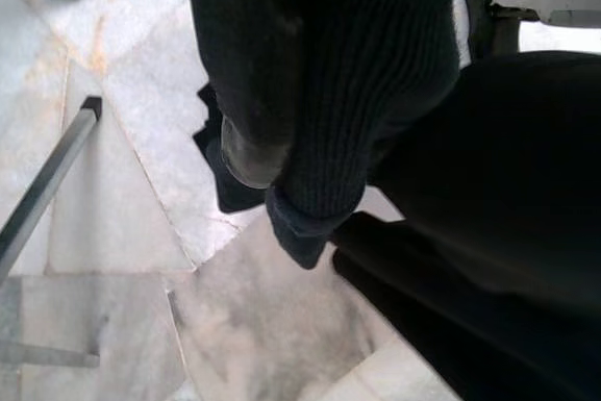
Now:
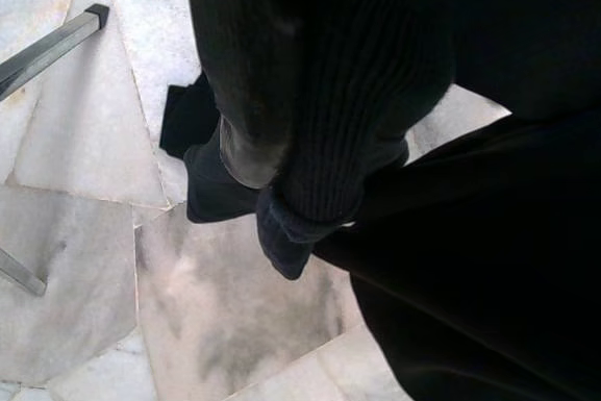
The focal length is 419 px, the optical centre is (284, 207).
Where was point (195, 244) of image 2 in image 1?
[224, 296]
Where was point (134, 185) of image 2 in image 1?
[159, 255]
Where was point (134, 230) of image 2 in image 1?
[167, 294]
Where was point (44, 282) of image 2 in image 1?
[96, 355]
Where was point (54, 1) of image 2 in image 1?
[50, 101]
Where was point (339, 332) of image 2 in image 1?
[371, 351]
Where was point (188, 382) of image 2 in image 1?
out of view
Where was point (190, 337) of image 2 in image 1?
[236, 379]
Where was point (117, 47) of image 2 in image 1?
[116, 132]
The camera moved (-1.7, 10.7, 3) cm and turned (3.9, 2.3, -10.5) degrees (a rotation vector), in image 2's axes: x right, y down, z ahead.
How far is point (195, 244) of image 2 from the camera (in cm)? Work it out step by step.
Same point in image 1: (224, 296)
Lens distortion: small
Corrected for the turn = (224, 296) rotated by (-3.9, -2.3, 10.5) degrees = (187, 313)
Parallax in y = 313 - 244 = 69 px
Pixels from centre = 313 - 207 = 106 px
Depth = (focal length * move down - pixels from centre * move ahead) / parallax = (419 * 10.7 - 106 * 3) / 69 = (4483.3 - 318) / 69 = 4165.3 / 69 = 60.4 cm
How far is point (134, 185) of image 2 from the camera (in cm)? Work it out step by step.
Same point in image 1: (159, 255)
Lens distortion: small
Corrected for the turn = (159, 255) rotated by (-3.9, -2.3, 10.5) degrees = (130, 259)
Parallax in y = 259 - 185 = 74 px
Pixels from centre = 259 - 207 = 52 px
Depth = (focal length * move down - pixels from centre * move ahead) / parallax = (419 * 10.7 - 52 * 3) / 74 = (4483.3 - 156) / 74 = 4327.3 / 74 = 58.5 cm
